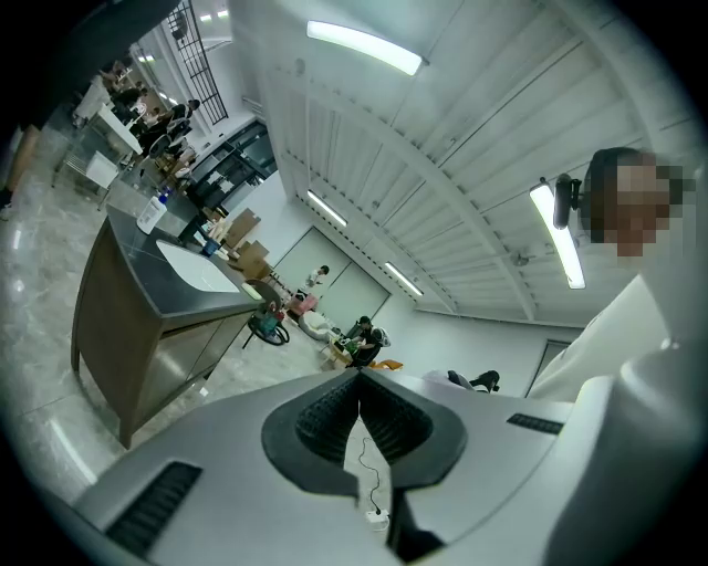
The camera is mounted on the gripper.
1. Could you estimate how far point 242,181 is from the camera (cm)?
Roughly 478.1 cm.
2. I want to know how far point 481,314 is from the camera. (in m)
Somewhere near 2.943 m.
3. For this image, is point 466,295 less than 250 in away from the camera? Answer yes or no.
Yes.
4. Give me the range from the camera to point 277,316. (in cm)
About 233.5 cm from the camera.
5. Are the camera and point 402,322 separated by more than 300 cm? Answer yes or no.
Yes.
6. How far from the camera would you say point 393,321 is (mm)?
The camera is 5430 mm from point 393,321.
